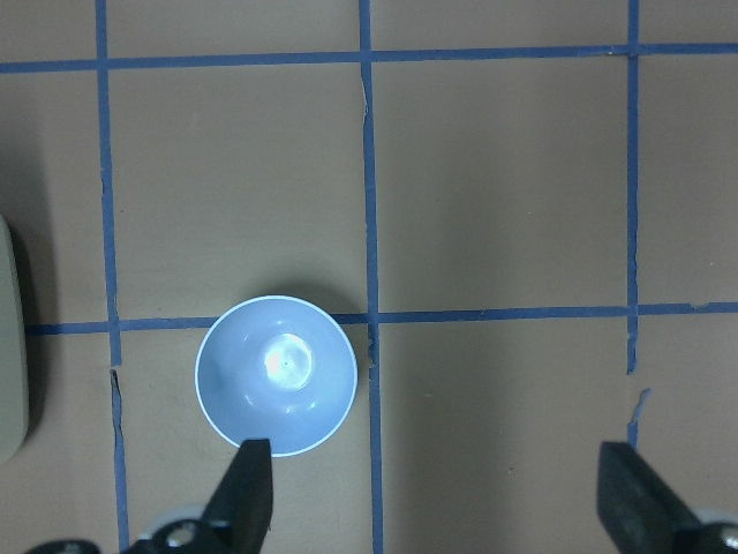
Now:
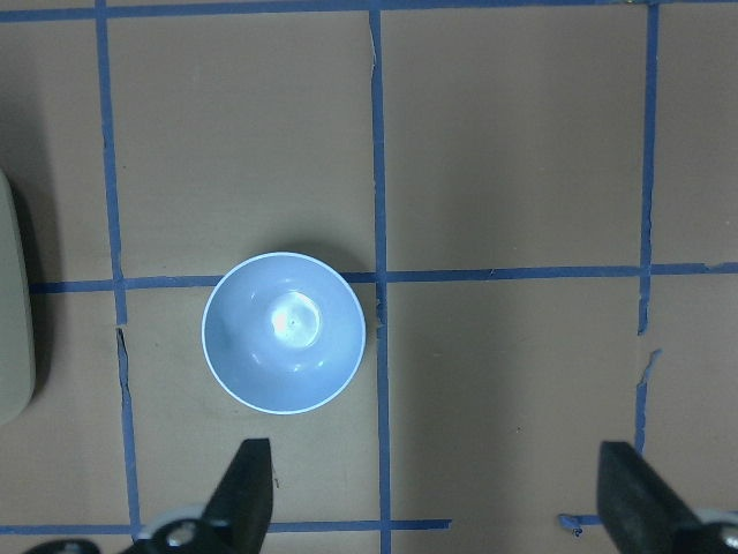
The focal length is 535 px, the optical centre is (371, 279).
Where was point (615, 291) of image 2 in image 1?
[603, 331]
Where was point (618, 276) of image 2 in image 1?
[606, 316]
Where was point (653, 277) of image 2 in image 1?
[640, 317]
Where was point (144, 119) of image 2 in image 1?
[142, 165]
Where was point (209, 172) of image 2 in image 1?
[204, 216]
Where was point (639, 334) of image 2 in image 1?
[628, 373]
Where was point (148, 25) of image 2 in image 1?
[147, 76]
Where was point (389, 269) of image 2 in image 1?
[381, 310]
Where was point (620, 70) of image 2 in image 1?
[603, 118]
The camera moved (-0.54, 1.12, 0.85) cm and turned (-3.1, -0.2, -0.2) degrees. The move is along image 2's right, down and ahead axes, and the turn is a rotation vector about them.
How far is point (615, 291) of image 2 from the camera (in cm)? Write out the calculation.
Match in image 1: (603, 331)
Lens distortion: small
With the camera's turn undone = (603, 331) rotated by (3.1, 0.2, 0.2) degrees = (604, 303)
Disparity in y = 303 - 291 = 12 px
Pixels from centre = 303 - 279 = 24 px
Depth = (focal length * move down - pixels from centre * move ahead) / disparity = (535 * 1.12 - 24 * 0.85) / 12 = (599.2 - 20.4) / 12 = 578.8 / 12 = 48.2 cm
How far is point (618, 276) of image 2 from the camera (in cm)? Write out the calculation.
Match in image 1: (606, 316)
Lens distortion: small
With the camera's turn undone = (606, 316) rotated by (3.1, 0.2, 0.2) degrees = (608, 288)
Disparity in y = 288 - 276 = 12 px
Pixels from centre = 288 - 279 = 9 px
Depth = (focal length * move down - pixels from centre * move ahead) / disparity = (535 * 1.12 - 9 * 0.85) / 12 = (599.2 - 7.65) / 12 = 591.55 / 12 = 49.3 cm
